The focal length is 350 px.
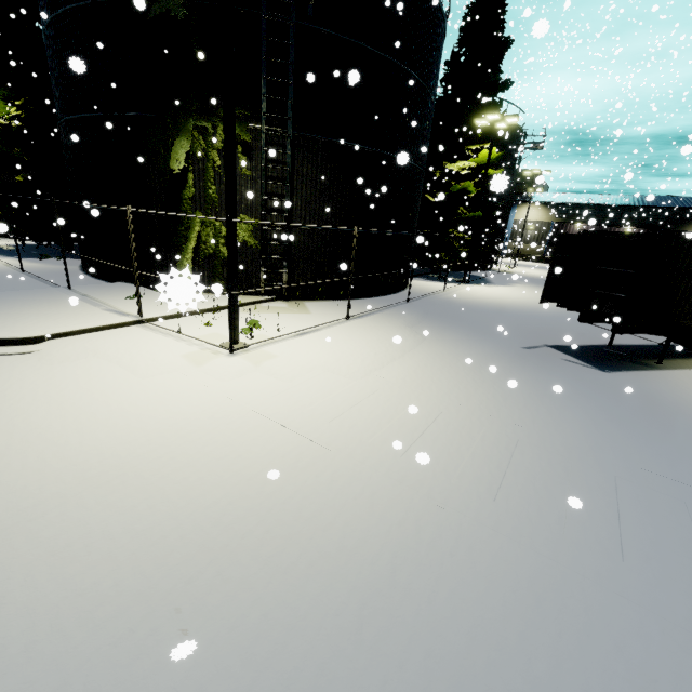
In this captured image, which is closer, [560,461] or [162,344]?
[560,461]

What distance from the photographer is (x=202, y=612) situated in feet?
10.0

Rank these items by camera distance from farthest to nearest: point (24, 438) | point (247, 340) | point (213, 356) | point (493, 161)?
point (493, 161) > point (247, 340) > point (213, 356) > point (24, 438)

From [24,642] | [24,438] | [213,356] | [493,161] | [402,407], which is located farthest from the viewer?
[493,161]

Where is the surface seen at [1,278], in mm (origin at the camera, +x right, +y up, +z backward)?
(-13717, 2692, -13781)

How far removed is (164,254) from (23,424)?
939cm

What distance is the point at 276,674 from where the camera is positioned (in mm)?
2697

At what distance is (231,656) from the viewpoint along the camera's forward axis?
2.78m

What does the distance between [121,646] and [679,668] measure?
15.4ft

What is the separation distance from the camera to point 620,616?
3346 millimetres

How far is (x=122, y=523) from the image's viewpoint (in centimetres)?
382

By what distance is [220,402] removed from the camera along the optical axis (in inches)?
253

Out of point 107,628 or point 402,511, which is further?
point 402,511

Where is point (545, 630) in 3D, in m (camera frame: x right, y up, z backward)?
(1.83, -2.61, -3.17)

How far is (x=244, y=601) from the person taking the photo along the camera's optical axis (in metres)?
3.17

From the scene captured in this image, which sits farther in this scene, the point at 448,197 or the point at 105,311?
the point at 448,197

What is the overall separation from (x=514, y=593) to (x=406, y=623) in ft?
3.94

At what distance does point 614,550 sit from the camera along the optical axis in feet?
13.3

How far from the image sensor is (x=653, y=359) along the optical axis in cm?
1141

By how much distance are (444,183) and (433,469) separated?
25021mm

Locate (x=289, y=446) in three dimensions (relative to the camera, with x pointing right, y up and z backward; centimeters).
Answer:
(-88, -156, -538)

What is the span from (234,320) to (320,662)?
22.1ft

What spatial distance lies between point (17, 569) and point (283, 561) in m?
2.48
